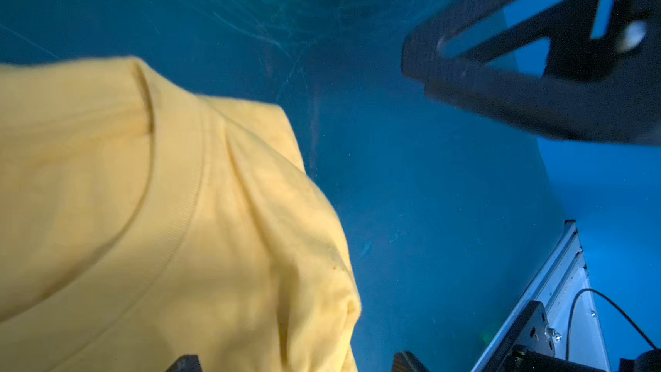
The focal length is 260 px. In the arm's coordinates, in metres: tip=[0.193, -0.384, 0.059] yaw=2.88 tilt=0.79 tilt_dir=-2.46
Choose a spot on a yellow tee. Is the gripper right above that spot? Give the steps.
Yellow tee: at (92, 240)
Where the gripper would land: (261, 317)
Error right in the image ≈ -0.068 m
Error up in the image ≈ 0.035 m
Image right, in the arm's axes = (cos(yaw), sin(yaw)) = (cos(2.88), sin(2.88)) = (-0.966, 0.259)
Image up, in the arm's axes = (-sin(yaw), cos(yaw)) = (-0.259, -0.966)
Move = error right * image right + error up * image up = -0.068 * (-0.966, 0.259) + 0.035 * (-0.259, -0.966) = (0.057, -0.051) m
New position = tip + move = (0.193, -0.384) + (0.057, -0.051) = (0.250, -0.435) m
Distance to move = sqrt(0.057^2 + (-0.051)^2) = 0.076 m
Lined up (within 0.02 m)? 0.076 >= 0.02, so no
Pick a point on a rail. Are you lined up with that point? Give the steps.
Rail: at (525, 300)
Where the gripper would land: (261, 317)
Error right in the image ≈ 0.326 m
Error up in the image ≈ -0.032 m, after correcting for the viewing angle (in raw pixels, the point is above the landing spot)
Image right, in the arm's axes = (cos(yaw), sin(yaw)) = (cos(2.88), sin(2.88)) = (-0.966, 0.259)
Image up, in the arm's axes = (-sin(yaw), cos(yaw)) = (-0.259, -0.966)
Move = error right * image right + error up * image up = 0.326 * (-0.966, 0.259) + (-0.032) * (-0.259, -0.966) = (-0.307, 0.115) m
New position = tip + move = (0.193, -0.384) + (-0.307, 0.115) = (-0.114, -0.269) m
Distance to move = sqrt((-0.307)^2 + 0.115^2) = 0.328 m
Lined up (within 0.02 m)? 0.328 >= 0.02, so no
